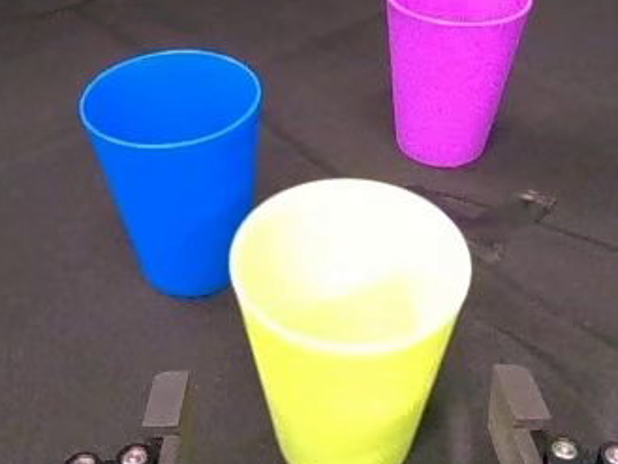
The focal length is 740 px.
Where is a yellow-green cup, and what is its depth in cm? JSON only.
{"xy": [352, 271], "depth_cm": 22.9}
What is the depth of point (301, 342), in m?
0.17
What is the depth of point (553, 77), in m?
0.42
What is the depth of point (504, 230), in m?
0.32
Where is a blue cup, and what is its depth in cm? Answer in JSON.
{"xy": [168, 115], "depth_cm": 29.8}
